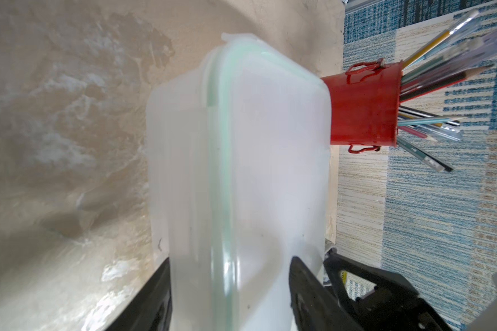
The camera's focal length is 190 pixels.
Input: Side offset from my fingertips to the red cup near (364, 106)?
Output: right by 14.6 centimetres
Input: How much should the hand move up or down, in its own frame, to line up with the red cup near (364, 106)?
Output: up by 4.2 centimetres
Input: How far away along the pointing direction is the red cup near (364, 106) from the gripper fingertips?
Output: approx. 14.9 centimetres
